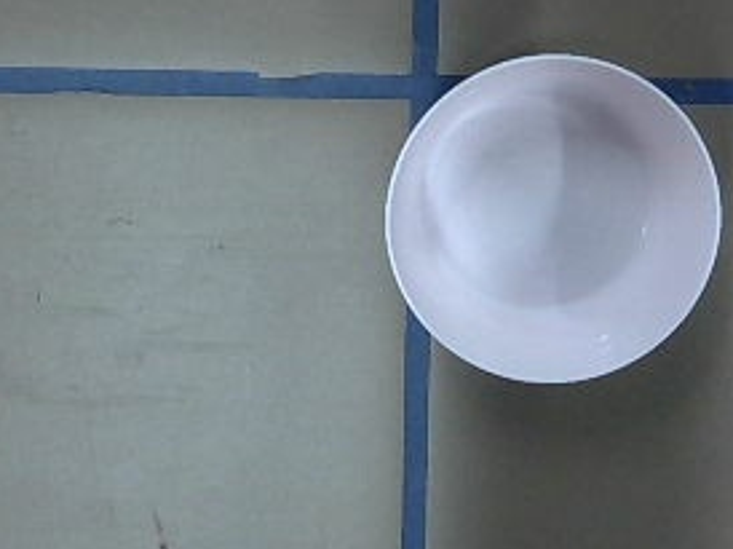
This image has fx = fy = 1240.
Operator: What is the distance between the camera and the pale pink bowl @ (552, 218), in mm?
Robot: 485 millimeters.
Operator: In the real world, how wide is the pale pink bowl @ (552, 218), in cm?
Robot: Around 12.1 centimeters, I'd say.
